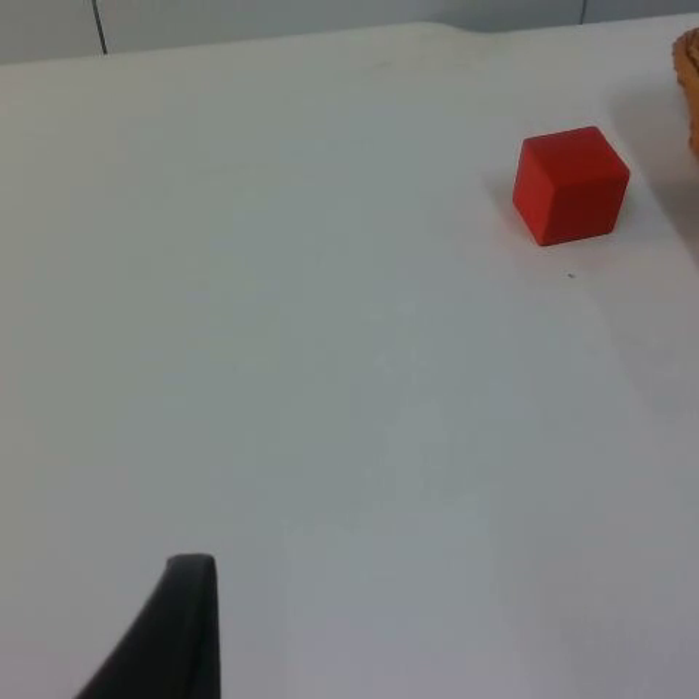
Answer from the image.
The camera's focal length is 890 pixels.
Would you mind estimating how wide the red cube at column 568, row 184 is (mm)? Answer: 71 mm
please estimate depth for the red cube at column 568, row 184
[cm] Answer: 52.4 cm
